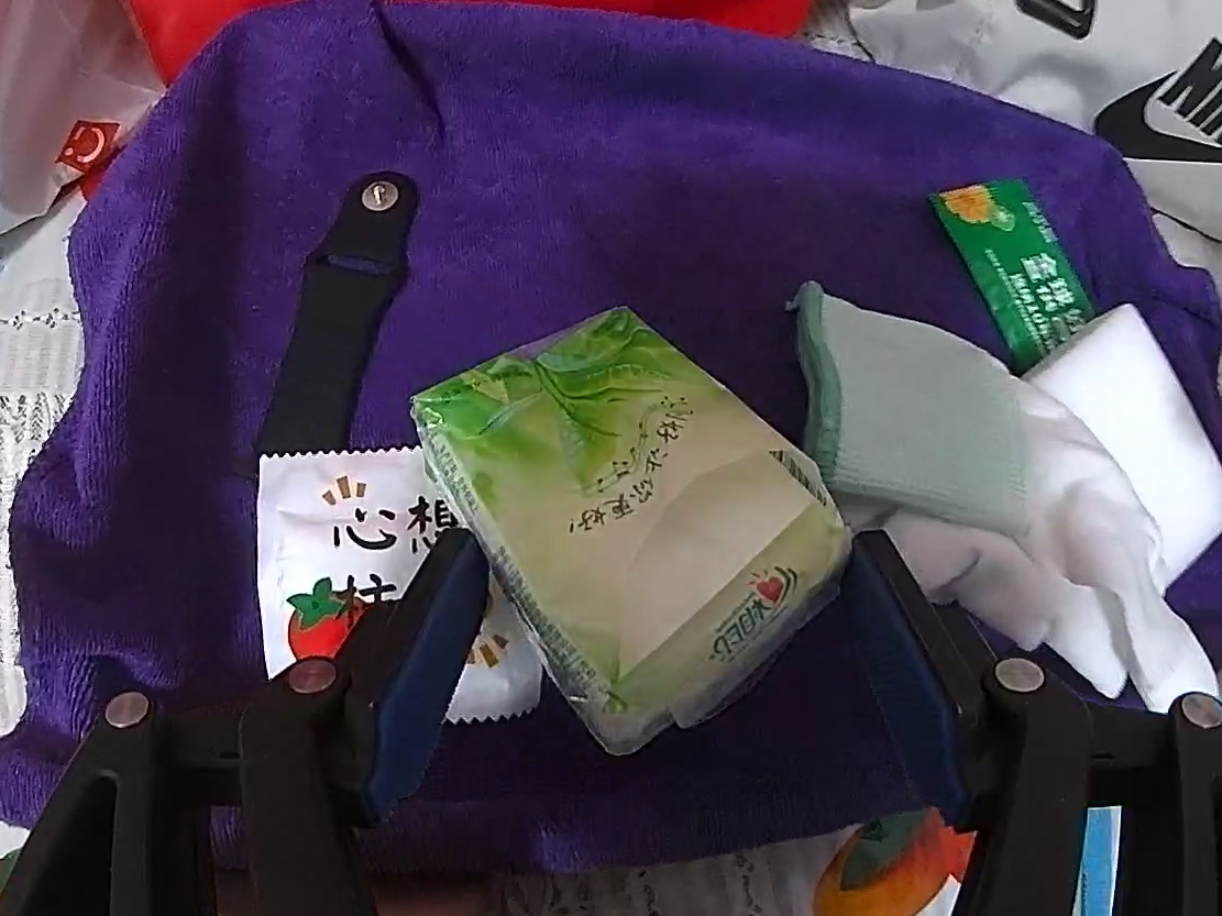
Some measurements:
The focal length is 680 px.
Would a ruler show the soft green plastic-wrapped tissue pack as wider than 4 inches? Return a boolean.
false
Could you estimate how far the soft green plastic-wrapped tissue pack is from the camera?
The distance from the camera to the soft green plastic-wrapped tissue pack is 4.1 inches.
